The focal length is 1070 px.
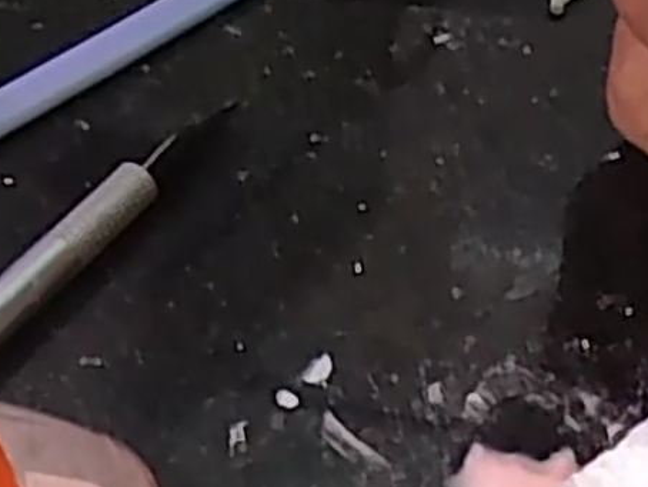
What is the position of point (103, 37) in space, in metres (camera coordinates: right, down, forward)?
(-0.042, -0.039, 0.204)

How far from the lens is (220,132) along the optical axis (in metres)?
0.190

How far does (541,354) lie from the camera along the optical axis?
159 millimetres

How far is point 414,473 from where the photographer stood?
14.6 cm

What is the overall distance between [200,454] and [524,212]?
6.8 cm

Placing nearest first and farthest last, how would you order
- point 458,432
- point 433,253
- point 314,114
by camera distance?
point 458,432
point 433,253
point 314,114

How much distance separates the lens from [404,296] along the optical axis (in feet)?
0.545

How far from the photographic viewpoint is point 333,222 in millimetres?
177

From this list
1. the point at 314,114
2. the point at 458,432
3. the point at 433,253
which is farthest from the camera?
the point at 314,114

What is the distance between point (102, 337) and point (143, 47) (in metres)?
0.066

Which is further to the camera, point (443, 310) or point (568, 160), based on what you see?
point (568, 160)

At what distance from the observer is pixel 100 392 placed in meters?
0.156

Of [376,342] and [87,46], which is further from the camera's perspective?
[87,46]

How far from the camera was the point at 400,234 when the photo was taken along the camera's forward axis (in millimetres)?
175

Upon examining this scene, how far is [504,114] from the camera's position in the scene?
0.629ft

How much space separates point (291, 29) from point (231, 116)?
0.089 ft

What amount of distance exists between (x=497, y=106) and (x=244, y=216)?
0.050 meters

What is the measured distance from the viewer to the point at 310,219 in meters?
0.178

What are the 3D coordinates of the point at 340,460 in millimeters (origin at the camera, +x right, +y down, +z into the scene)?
(2, 30, 148)

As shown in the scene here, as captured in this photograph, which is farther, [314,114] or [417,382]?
[314,114]

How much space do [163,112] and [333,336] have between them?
61 millimetres

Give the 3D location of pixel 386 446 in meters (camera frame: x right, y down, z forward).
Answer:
(0.009, 0.028, 0.149)

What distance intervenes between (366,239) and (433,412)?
34 millimetres
